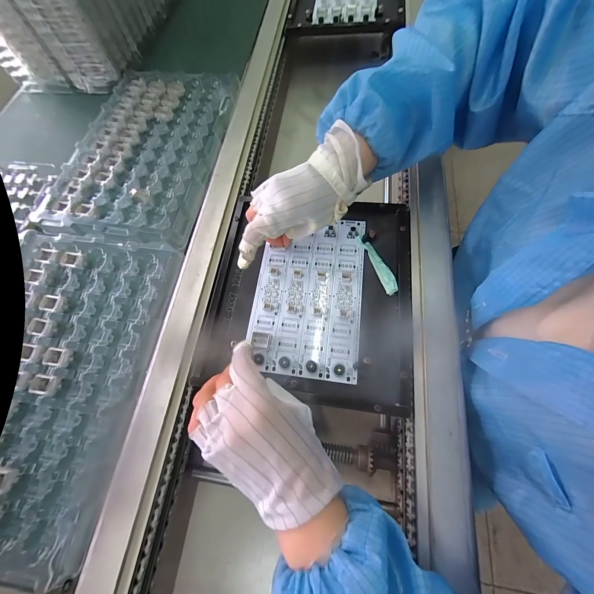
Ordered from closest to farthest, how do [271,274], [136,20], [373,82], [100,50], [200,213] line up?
[373,82], [271,274], [200,213], [100,50], [136,20]

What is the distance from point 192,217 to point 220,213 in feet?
0.133

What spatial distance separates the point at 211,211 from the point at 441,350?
1.113 feet

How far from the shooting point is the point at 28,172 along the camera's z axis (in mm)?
394

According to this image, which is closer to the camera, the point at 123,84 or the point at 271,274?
the point at 271,274

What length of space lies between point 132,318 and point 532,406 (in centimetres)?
40.0

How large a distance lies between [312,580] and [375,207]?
14.31 inches

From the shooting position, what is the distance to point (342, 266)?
32.9cm

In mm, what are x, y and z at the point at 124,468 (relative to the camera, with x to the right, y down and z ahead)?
(-173, 172, 260)

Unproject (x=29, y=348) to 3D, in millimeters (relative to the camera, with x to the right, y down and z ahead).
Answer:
(-308, 59, 299)

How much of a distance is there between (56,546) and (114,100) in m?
0.596

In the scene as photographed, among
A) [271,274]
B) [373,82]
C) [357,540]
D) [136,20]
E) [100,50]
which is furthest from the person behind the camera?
[136,20]

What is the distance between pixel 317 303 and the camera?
312 mm

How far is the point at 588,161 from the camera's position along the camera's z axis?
192 mm

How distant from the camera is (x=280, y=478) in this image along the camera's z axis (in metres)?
0.186

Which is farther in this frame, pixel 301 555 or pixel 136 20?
pixel 136 20

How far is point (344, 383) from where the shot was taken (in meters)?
0.278

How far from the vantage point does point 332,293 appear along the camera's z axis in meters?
0.315

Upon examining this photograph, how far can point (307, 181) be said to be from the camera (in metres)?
0.255

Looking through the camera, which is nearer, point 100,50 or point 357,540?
point 357,540

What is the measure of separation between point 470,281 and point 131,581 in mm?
467

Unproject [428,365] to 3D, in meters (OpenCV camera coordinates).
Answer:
(0.139, 0.072, 0.274)

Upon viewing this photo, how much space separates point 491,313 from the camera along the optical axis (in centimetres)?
24.6
